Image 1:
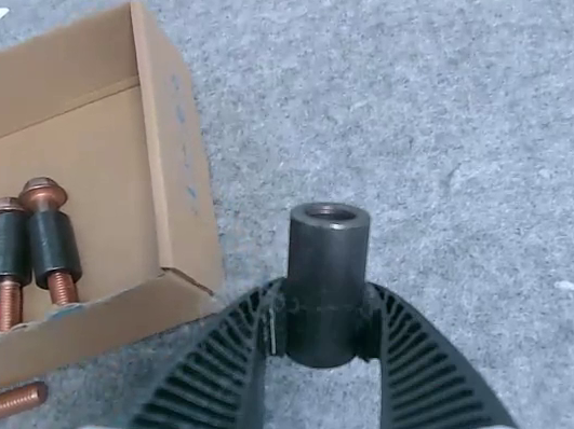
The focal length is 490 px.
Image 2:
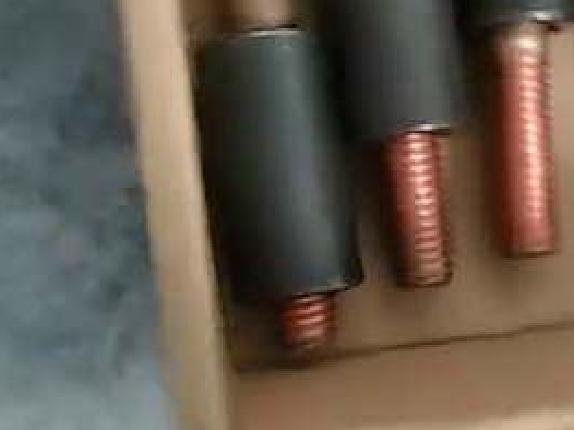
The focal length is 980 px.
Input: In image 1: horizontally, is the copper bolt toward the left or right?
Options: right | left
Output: left
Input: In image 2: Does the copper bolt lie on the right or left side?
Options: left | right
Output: right
